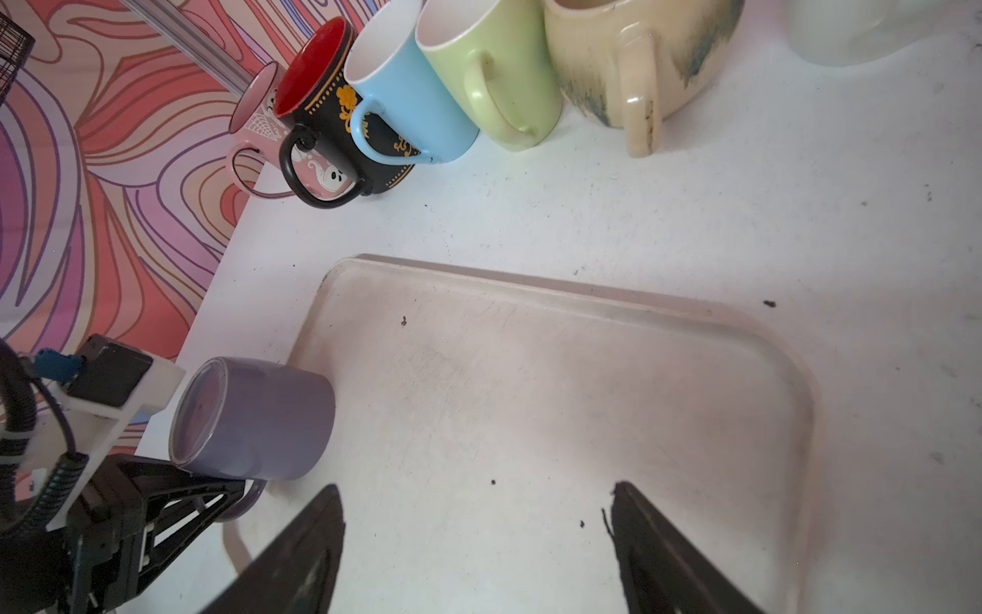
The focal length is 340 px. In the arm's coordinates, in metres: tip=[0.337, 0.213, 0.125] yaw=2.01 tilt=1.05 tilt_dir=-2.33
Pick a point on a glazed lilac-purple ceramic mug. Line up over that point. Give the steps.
Glazed lilac-purple ceramic mug: pixel (259, 420)
Going straight down, the gripper lands at: (580, 498)
Error right in the picture: about -0.212 m
Error up in the picture: about 0.048 m
Picture right, in the arm's axes = (cos(yaw), sin(yaw)) = (cos(2.01), sin(2.01)) = (-0.425, 0.905)
Picture up, in the arm's axes = (-sin(yaw), cos(yaw)) = (-0.905, -0.425)
Move = error right * picture right + error up * picture up = -0.212 * (-0.425, 0.905) + 0.048 * (-0.905, -0.425) = (0.047, -0.212) m
Target = tip + move = (0.337, 0.213) + (0.047, -0.212) = (0.384, 0.001) m
Distance to move = sqrt(0.047^2 + (-0.212)^2) = 0.217 m
Lined up to begin with (within 0.02 m)? 0.217 >= 0.02, so no
